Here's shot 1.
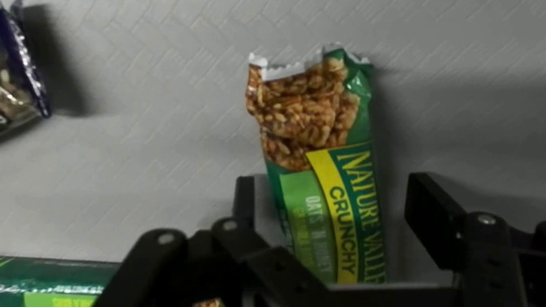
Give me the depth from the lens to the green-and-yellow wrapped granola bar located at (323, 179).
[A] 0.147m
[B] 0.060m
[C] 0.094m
A
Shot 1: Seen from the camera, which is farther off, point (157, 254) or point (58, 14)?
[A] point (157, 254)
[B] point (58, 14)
B
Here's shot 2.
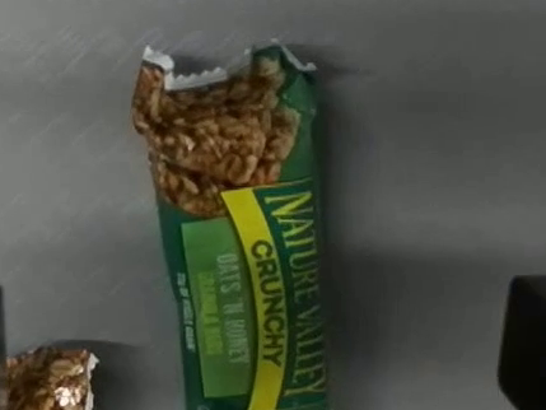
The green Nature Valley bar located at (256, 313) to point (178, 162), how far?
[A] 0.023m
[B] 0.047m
B
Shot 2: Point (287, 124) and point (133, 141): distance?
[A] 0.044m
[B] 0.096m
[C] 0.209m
A
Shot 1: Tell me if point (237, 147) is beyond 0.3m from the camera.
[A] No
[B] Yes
A
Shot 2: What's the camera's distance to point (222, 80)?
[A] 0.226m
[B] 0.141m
A
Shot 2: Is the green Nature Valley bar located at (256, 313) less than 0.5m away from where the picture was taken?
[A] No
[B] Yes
B
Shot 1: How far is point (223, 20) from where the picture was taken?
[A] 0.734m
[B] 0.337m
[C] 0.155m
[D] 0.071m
C
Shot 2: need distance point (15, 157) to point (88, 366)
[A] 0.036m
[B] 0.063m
B
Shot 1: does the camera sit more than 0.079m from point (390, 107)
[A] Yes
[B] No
A
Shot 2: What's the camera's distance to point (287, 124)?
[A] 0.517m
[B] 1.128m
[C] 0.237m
C
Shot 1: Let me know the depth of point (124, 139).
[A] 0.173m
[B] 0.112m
A
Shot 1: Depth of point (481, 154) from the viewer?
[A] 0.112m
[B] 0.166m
B
